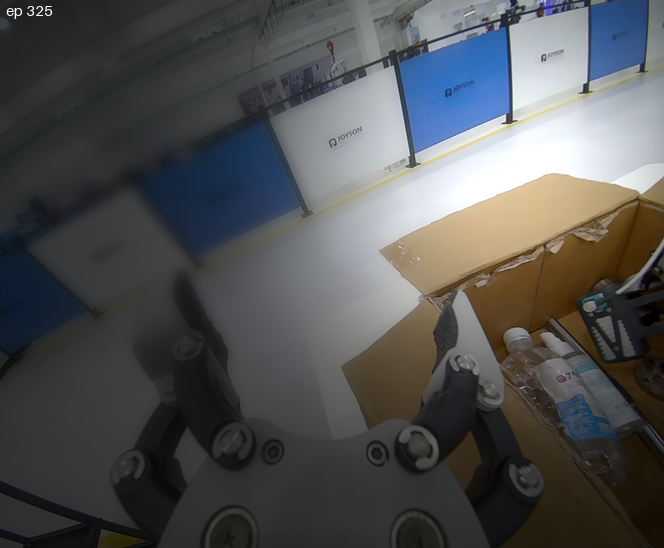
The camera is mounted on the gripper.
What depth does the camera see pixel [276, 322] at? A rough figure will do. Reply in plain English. It's 1.7 m away.
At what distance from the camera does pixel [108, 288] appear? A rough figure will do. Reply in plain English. Somewhere near 2.8 m.
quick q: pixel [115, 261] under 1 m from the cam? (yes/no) no
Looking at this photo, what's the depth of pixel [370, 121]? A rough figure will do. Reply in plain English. It's roughly 2.6 m from the lens.
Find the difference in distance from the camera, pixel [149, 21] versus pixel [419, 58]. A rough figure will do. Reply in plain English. Pixel [149, 21] is farther by 3.4 m.
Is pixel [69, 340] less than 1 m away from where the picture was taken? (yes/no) no
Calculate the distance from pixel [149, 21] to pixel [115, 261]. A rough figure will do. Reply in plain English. They're about 7.7 m apart.
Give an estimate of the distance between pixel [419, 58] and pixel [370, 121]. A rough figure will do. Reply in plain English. I'd say 0.8 m.
